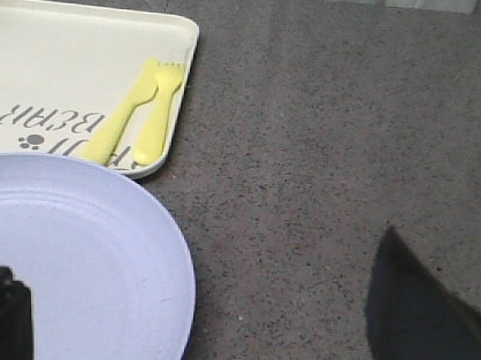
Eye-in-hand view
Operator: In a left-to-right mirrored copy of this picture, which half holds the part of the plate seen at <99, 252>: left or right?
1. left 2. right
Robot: 2. right
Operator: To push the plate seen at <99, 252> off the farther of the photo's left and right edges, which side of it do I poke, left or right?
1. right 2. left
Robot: 2. left
